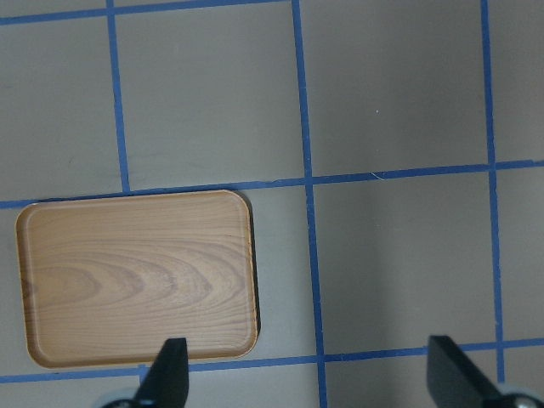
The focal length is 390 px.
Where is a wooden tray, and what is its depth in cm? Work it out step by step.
Location: (125, 274)
Endpoints: (22, 287), (253, 271)
Apparent size = sqrt((253 - 22)**2 + (287 - 271)**2) = 232 px
Real size ~ 31.2 cm
Depth = focal length * real size / apparent size = 390 * 31.2 / 232 = 52.4 cm
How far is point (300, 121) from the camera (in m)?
0.521
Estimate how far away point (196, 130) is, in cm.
52.3
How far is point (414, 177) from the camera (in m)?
0.522
